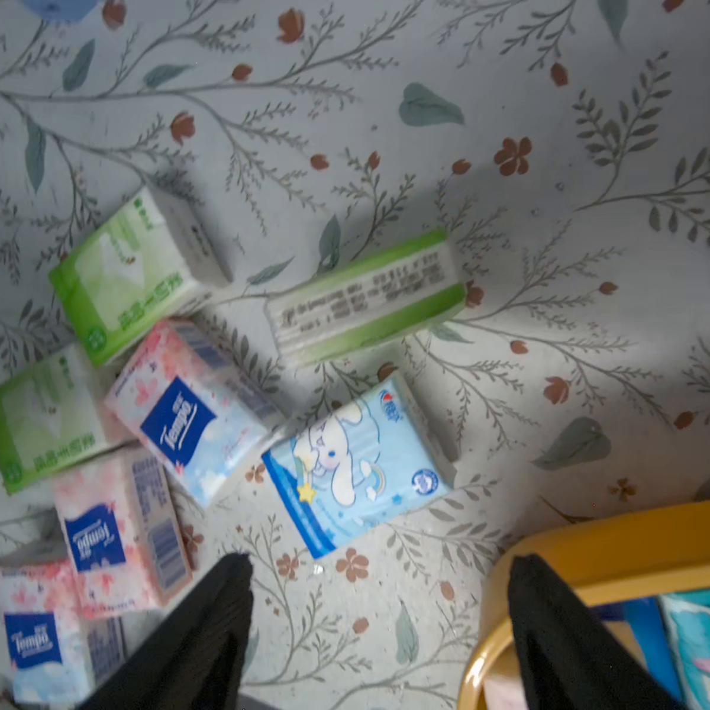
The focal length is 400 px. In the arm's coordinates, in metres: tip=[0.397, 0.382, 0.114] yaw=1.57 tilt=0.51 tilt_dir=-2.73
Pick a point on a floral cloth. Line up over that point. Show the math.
Floral cloth: pixel (597, 136)
Where the gripper would land: (425, 475)
Error right in the picture ≈ 0.073 m
Error up in the picture ≈ 0.138 m
Picture right, in the arm's axes = (cos(yaw), sin(yaw)) = (cos(1.57), sin(1.57)) = (0.001, 1.000)
Picture up, in the arm's axes = (-sin(yaw), cos(yaw)) = (-1.000, 0.001)
Move = error right × picture right + error up × picture up = 0.073 × (0.001, 1.000) + 0.138 × (-1.000, 0.001) = (-0.138, 0.073) m
New position = tip + move = (0.397, 0.382) + (-0.138, 0.073) = (0.259, 0.455) m
Length of the move = √((-0.138)² + 0.073²) = 0.156 m
Already lined up (within 0.02 m)? 0.156 ≥ 0.02, so no
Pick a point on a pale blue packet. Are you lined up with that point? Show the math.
Pale blue packet: pixel (364, 467)
Where the gripper would land: (425, 475)
Error right in the picture ≈ -0.027 m
Error up in the picture ≈ 0.002 m
Picture right, in the arm's axes = (cos(yaw), sin(yaw)) = (cos(1.57), sin(1.57)) = (0.001, 1.000)
Picture up, in the arm's axes = (-sin(yaw), cos(yaw)) = (-1.000, 0.001)
Move = error right × picture right + error up × picture up = -0.027 × (0.001, 1.000) + 0.002 × (-1.000, 0.001) = (-0.002, -0.027) m
New position = tip + move = (0.397, 0.382) + (-0.002, -0.027) = (0.395, 0.355) m
Length of the move = √((-0.002)² + (-0.027)²) = 0.027 m
Lined up (within 0.02 m)? 0.027 ≥ 0.02, so no
